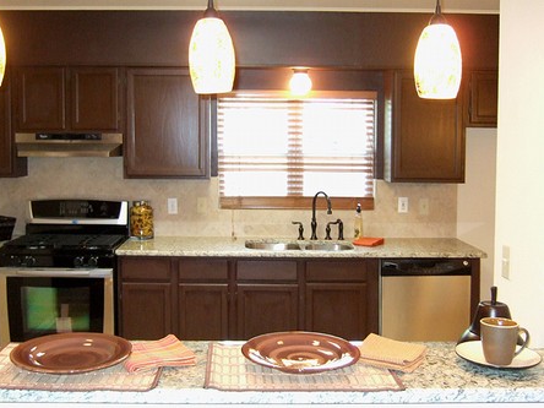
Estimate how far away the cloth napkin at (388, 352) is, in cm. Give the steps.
Endpoints: (358, 346), (423, 360)
Real size ≈ 19.0 cm
Size in the image = √((423 - 358)² + (360 - 346)²) = 66 px
Focal length ≈ 670 px
Distance = focal length × real size / size in the image = 670 × 19.0 / 66 = 192.9 cm
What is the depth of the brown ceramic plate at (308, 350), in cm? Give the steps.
Endpoints: (241, 352), (360, 352)
Real size ≈ 33.9 cm
Size in the image = 360 - 241 = 119 px
Distance = focal length × real size / size in the image = 670 × 33.9 / 119 = 190.9 cm
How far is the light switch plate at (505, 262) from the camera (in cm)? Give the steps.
Endpoints: (506, 245), (505, 279)
Real size ≈ 12.7 cm
Size in the image = √((506 - 505)² + (279 - 245)²) = 34 px
Distance = focal length × real size / size in the image = 670 × 12.7 / 34 = 250.3 cm
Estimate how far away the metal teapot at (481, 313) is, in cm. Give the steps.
Endpoints: (457, 341), (509, 307)
Real size ≈ 17.8 cm
Size in the image = √((509 - 457)² + (341 - 307)²) = 62 px
Distance = focal length × real size / size in the image = 670 × 17.8 / 62 = 192.4 cm
